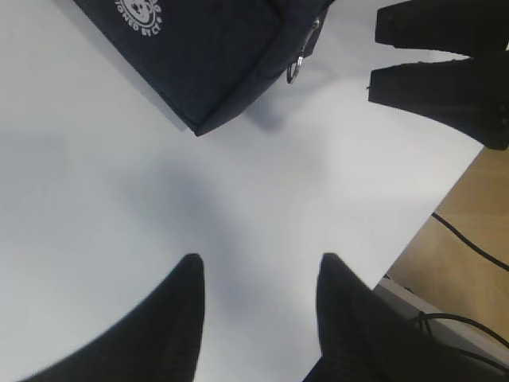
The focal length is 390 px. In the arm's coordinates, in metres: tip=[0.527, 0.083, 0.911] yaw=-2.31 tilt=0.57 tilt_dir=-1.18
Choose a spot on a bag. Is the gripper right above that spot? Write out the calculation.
Bag: at (209, 55)
Where the gripper would land: (198, 260)
Gap right in the picture ≈ -0.010 m (measured parallel to the ground, though from here the point appears right of the landing spot)
Gap up in the picture ≈ 0.106 m
Picture right, in the arm's axes = (cos(yaw), sin(yaw)) = (cos(-2.31), sin(-2.31)) = (-0.674, -0.739)
Picture up, in the arm's axes = (-sin(yaw), cos(yaw)) = (0.739, -0.674)
Move = gap right * picture right + gap up * picture up = -0.010 * (-0.674, -0.739) + 0.106 * (0.739, -0.674) = (0.085, -0.064) m
Target = tip + move = (0.527, 0.083) + (0.085, -0.064) = (0.612, 0.019) m
Length of the move = sqrt(0.085^2 + (-0.064)^2) = 0.106 m
Lined up (within 0.02 m)? 0.106 >= 0.02, so no
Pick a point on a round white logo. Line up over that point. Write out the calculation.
Round white logo: at (140, 13)
Where the gripper would land: (198, 260)
Gap right in the picture ≈ -0.044 m
Gap up in the picture ≈ 0.131 m
Picture right, in the arm's axes = (cos(yaw), sin(yaw)) = (cos(-2.31), sin(-2.31)) = (-0.674, -0.739)
Picture up, in the arm's axes = (-sin(yaw), cos(yaw)) = (0.739, -0.674)
Move = gap right * picture right + gap up * picture up = -0.044 * (-0.674, -0.739) + 0.131 * (0.739, -0.674) = (0.126, -0.056) m
Target = tip + move = (0.527, 0.083) + (0.126, -0.056) = (0.653, 0.027) m
Length of the move = sqrt(0.126^2 + (-0.056)^2) = 0.138 m
Lined up to begin with (within 0.02 m)? 0.138 >= 0.02, so no
